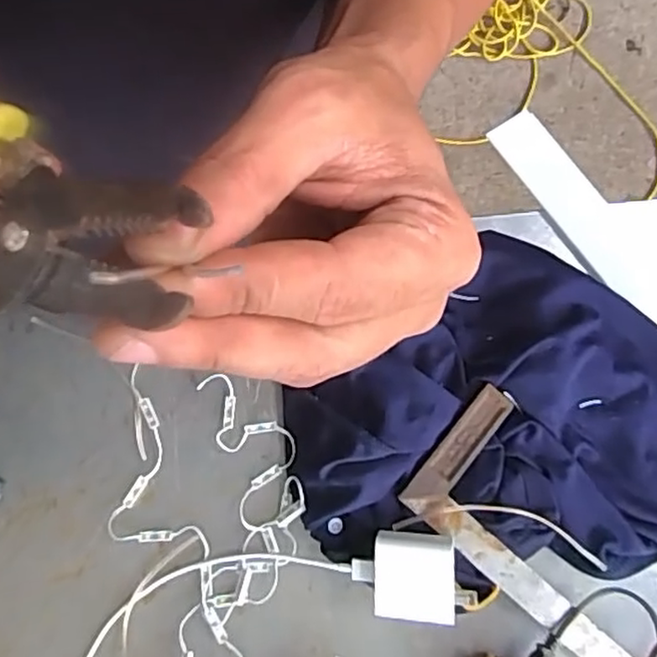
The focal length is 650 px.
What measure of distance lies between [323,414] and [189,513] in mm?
139

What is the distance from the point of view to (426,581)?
491mm

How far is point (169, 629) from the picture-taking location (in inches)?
20.82

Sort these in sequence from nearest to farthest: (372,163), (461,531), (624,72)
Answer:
(372,163), (461,531), (624,72)

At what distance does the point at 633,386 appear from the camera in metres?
0.54

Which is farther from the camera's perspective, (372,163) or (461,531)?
(461,531)

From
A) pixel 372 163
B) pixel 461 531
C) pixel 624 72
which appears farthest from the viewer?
pixel 624 72

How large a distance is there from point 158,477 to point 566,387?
331 mm

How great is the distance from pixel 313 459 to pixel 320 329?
36.6 centimetres

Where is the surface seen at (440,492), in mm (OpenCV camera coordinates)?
(83, 120, 515)

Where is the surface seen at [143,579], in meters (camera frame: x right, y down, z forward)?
(-0.149, 0.194, 0.530)

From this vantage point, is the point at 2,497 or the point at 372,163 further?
the point at 2,497

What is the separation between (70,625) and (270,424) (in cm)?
21.7

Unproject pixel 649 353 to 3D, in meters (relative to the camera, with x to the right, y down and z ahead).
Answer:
(0.257, 0.016, 0.548)

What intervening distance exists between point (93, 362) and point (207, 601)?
210 mm

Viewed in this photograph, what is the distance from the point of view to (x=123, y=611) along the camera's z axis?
52.4cm

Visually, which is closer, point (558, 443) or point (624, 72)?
point (558, 443)

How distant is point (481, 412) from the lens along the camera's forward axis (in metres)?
0.52

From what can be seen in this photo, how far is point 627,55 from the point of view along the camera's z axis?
4.876ft

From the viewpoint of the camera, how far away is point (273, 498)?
542 mm

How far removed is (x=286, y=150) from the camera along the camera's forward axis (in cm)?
15.2

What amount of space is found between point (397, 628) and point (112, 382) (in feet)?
0.99

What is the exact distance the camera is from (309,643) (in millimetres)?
534
